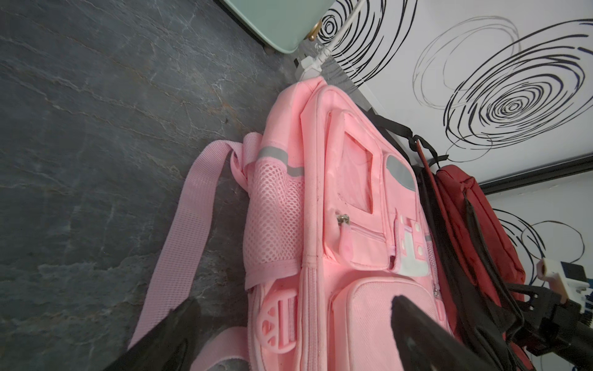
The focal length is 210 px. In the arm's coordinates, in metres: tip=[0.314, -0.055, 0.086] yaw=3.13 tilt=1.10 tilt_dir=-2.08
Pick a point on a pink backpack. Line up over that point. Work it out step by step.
Pink backpack: at (353, 192)
Going straight down, the gripper lands at: (217, 299)
Offset right in the picture ≈ 0.116 m
Offset up in the picture ≈ 0.096 m
Picture right, in the arm's axes = (cos(yaw), sin(yaw)) = (cos(3.13), sin(3.13)) = (-1.000, 0.012)
Picture up, in the arm's axes = (-sin(yaw), cos(yaw)) = (-0.012, -1.000)
Move = offset right * picture right + offset up * picture up = 0.116 * (-1.000, 0.012) + 0.096 * (-0.012, -1.000) = (-0.117, -0.095) m
New position = tip + move = (0.314, -0.055) + (-0.117, -0.095) = (0.197, -0.150) m
Distance to move = sqrt((-0.117)^2 + (-0.095)^2) = 0.151 m
Already lined up (within 0.02 m)? 0.151 >= 0.02, so no
